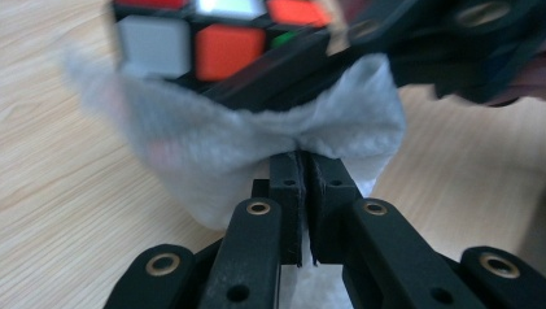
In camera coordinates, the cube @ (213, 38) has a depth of 0.07 m.
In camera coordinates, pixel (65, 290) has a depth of 0.12 m.
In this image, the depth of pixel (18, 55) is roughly 0.21 m.
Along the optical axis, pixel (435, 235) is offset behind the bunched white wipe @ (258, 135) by 0.08 m.
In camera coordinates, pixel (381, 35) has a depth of 0.06 m.
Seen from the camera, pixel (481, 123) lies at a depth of 0.22 m.
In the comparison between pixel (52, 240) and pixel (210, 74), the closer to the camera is pixel (210, 74).
